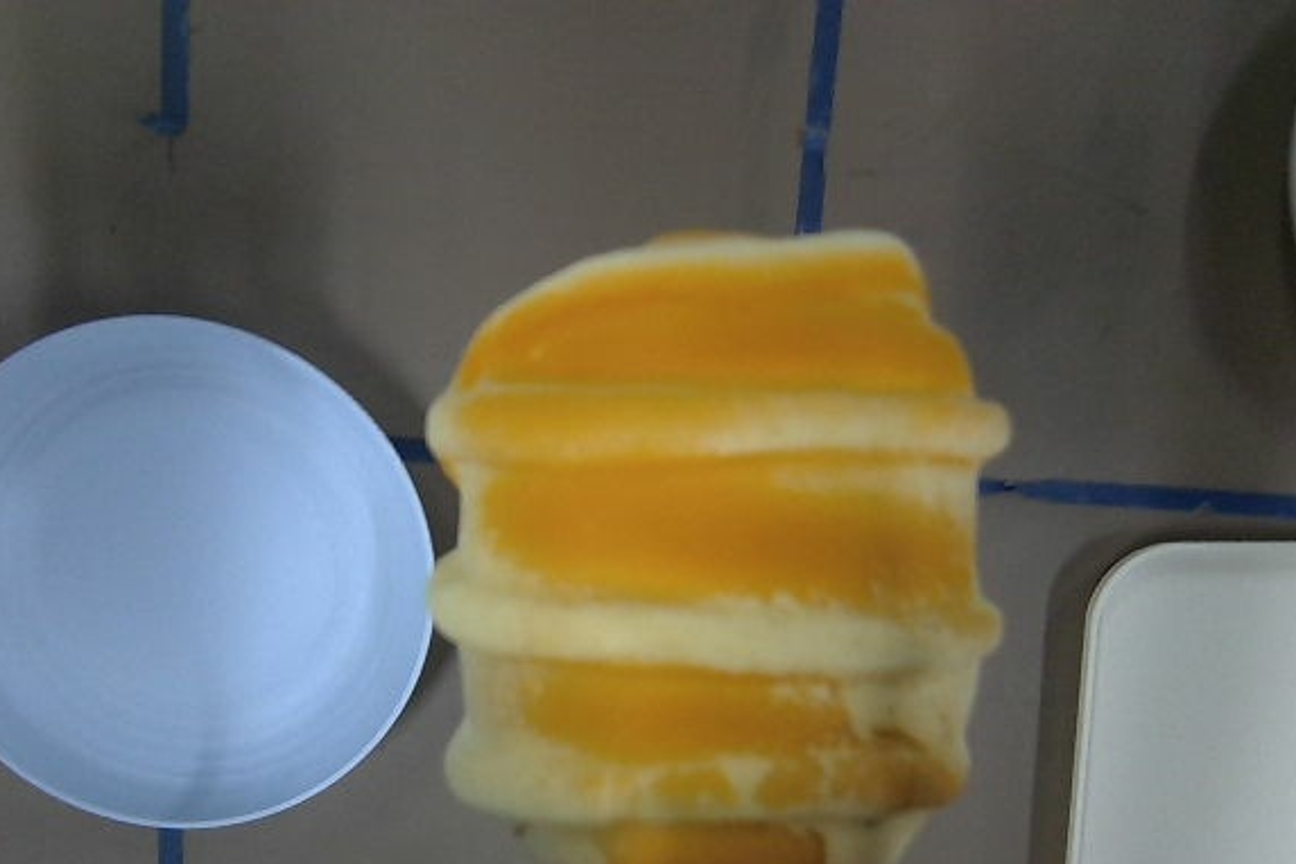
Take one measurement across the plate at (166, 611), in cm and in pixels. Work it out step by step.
Actual size ≈ 19.9 cm
Edge pixels: (160, 824), (176, 317)
Size in pixels = √((176 - 160)² + (824 - 317)²) = 507 px
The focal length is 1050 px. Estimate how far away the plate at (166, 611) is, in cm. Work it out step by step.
Distance = focal length × actual size / size in pixels = 1050 × 19.9 / 507 = 41.2 cm
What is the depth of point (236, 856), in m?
0.445
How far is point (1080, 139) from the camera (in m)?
0.407
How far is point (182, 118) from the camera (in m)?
0.391
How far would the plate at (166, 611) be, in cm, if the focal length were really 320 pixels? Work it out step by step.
Distance = focal length × actual size / size in pixels = 320 × 19.9 / 507 = 12.6 cm
